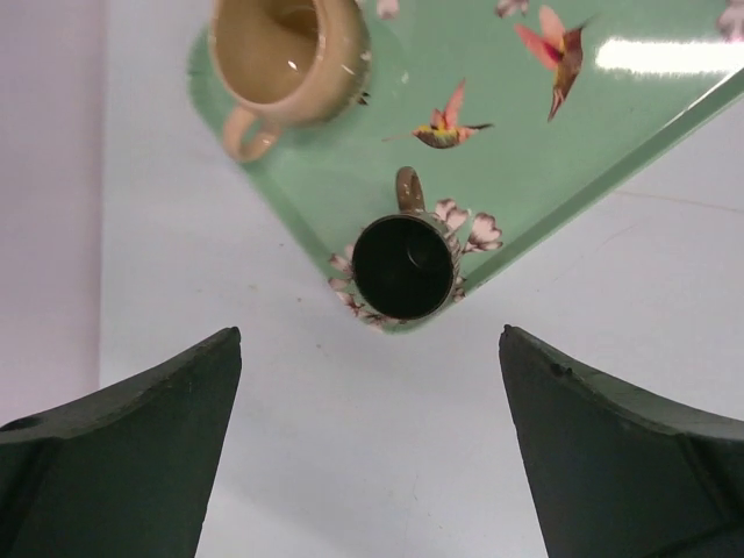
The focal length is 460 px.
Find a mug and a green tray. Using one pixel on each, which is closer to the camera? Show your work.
Mug: at (291, 58), depth: about 35.0 cm
Green tray: at (663, 66), depth: about 28.7 cm
Compare the depths: 28.7 < 35.0
Closer to the camera: green tray
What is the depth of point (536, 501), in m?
0.12
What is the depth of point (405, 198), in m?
0.29
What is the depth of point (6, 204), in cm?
40.0
